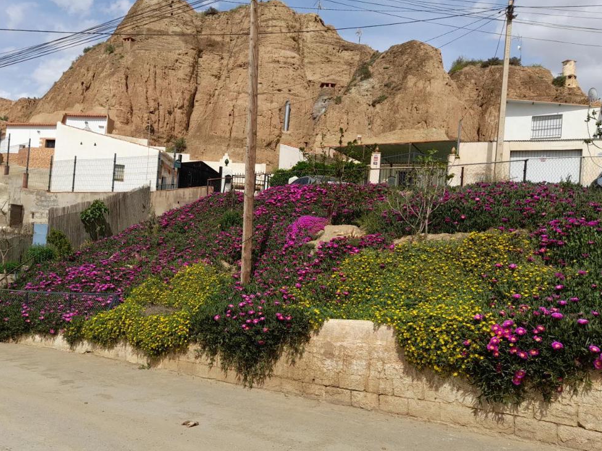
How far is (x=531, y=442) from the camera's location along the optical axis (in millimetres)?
6034

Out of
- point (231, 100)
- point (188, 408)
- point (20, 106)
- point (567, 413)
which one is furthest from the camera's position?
point (20, 106)

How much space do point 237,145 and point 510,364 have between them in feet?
146

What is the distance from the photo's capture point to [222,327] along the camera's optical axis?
28.4ft

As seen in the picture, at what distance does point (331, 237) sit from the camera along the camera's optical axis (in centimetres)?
1229

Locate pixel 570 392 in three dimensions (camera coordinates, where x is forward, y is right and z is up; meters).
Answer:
(5.91, 3.04, -1.90)

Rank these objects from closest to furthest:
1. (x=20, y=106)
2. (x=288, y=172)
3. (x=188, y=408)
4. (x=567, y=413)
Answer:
(x=567, y=413)
(x=188, y=408)
(x=288, y=172)
(x=20, y=106)

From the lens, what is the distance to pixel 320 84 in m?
53.2

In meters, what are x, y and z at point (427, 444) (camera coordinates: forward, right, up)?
(5.93, 1.46, -2.53)

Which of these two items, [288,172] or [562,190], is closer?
[562,190]

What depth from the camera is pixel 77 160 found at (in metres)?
26.9

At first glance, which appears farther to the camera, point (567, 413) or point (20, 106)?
point (20, 106)

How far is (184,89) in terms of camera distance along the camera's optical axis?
2152 inches

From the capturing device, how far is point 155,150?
27.1 m

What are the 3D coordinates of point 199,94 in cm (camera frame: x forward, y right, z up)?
(5552, -1087, 1407)

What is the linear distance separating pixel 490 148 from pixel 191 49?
43.0 meters

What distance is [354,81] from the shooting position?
1930 inches

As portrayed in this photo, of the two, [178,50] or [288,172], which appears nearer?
[288,172]

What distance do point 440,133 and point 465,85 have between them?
56.6 feet

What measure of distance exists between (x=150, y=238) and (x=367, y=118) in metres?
32.2

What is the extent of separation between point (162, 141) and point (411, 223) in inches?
1770

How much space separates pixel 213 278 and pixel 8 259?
11.4 m

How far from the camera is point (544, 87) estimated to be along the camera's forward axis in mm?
45381
